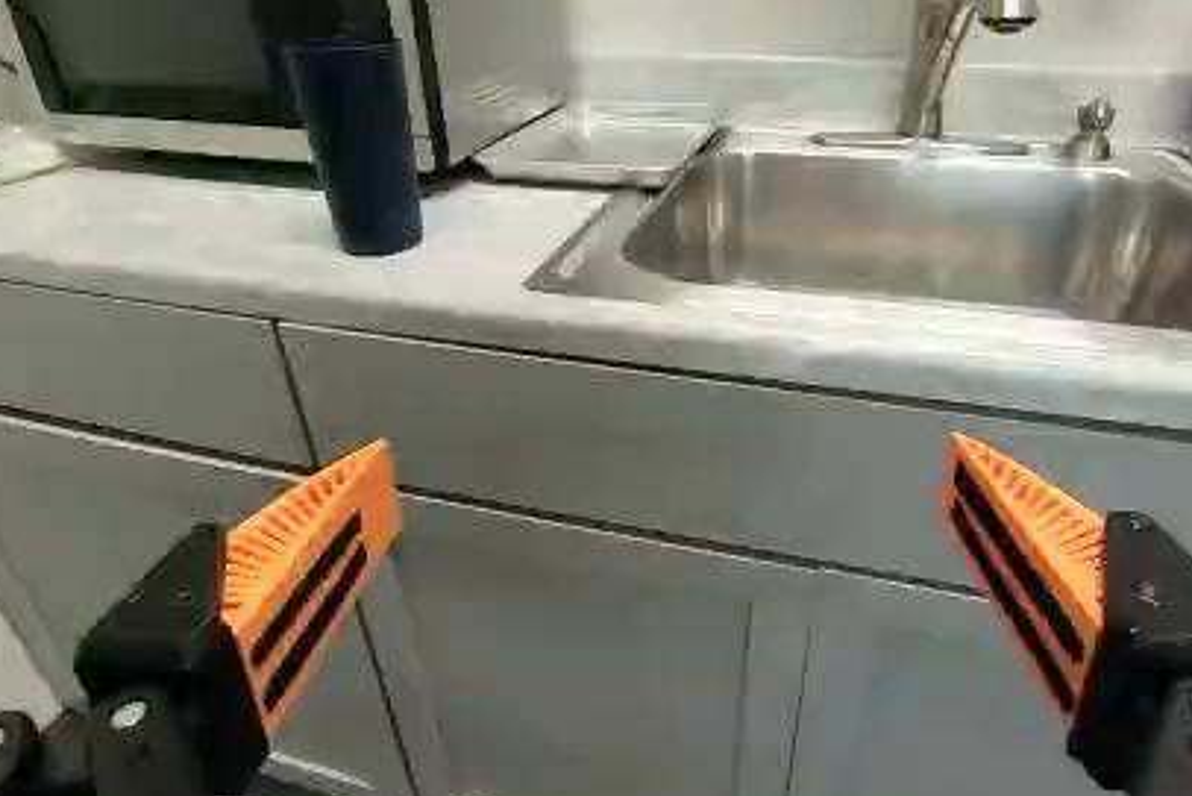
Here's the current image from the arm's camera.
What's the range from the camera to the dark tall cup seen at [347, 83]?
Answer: Roughly 520 mm.
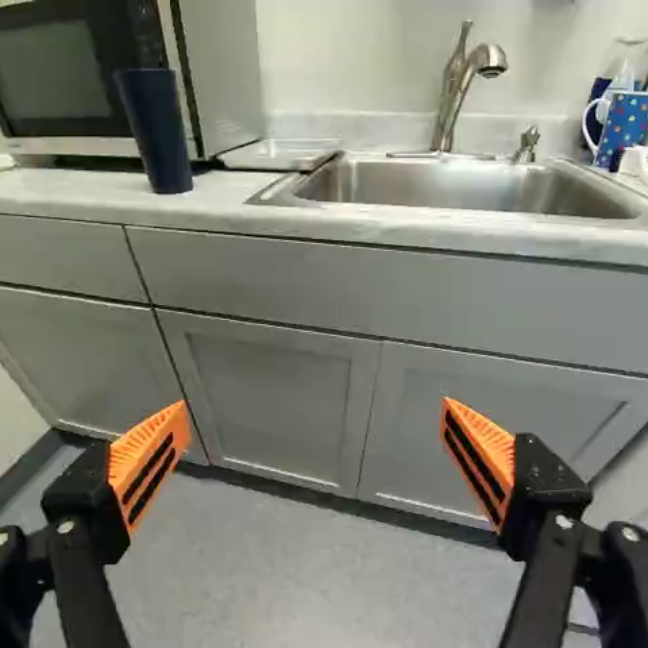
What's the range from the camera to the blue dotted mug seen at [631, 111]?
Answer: Roughly 618 mm.
